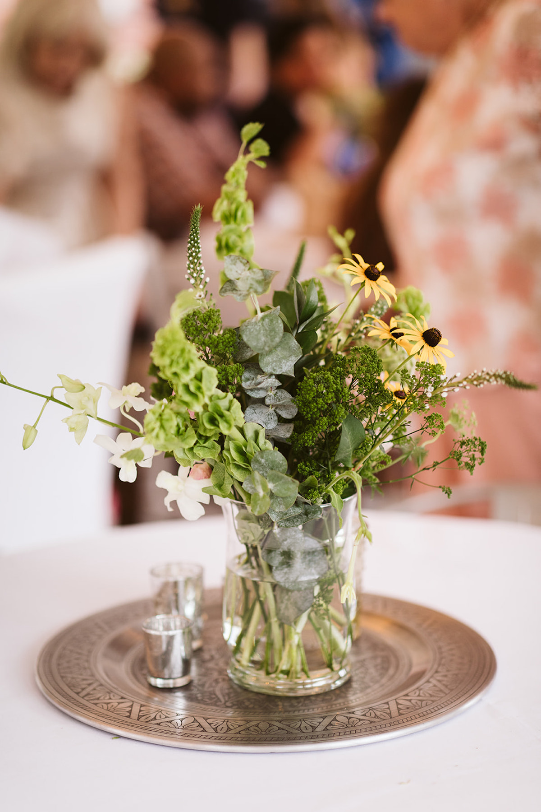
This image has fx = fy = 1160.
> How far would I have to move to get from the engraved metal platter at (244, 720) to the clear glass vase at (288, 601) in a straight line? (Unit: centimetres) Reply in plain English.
A string stretched from the engraved metal platter at (244, 720) to the clear glass vase at (288, 601) would measure 8.9 cm.
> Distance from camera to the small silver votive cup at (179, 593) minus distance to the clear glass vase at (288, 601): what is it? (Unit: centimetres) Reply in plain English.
From the viewpoint, the small silver votive cup at (179, 593) is farther than the clear glass vase at (288, 601) by approximately 14.8 cm.
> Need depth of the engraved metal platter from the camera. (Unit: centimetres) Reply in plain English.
The z-distance from the camera to the engraved metal platter is 82.1 cm.
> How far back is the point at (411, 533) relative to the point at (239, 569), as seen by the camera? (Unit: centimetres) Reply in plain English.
Along the optical axis, the point at (411, 533) lies beyond the point at (239, 569) by 40.8 cm.
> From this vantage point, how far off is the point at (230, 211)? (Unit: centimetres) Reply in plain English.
Measured from the camera, the point at (230, 211) is 80.0 cm away.
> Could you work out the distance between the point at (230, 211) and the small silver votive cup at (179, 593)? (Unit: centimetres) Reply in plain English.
Measured in 3D, the distance from the point at (230, 211) to the small silver votive cup at (179, 593) is 35.4 cm.
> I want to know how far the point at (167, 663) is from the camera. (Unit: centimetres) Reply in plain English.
The point at (167, 663) lies at roughly 88.3 cm from the camera.
